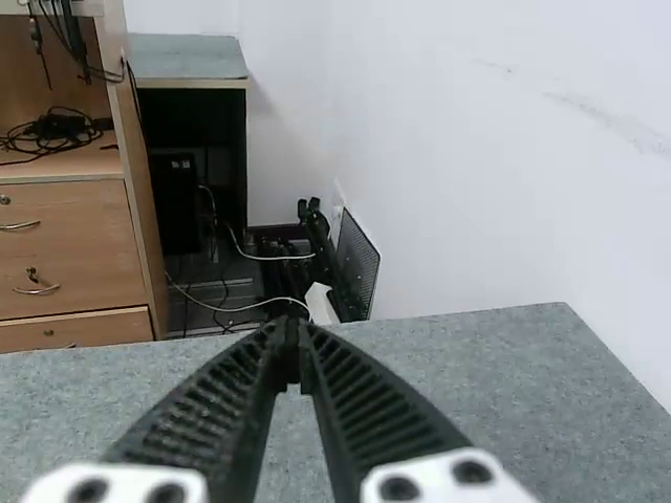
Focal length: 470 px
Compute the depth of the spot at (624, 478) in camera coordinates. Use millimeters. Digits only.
382
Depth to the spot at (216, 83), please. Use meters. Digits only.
1.126
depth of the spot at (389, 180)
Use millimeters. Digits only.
1046
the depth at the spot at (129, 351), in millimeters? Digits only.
512
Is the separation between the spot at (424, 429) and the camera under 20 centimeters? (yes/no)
Yes.
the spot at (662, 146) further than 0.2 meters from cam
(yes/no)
Yes.
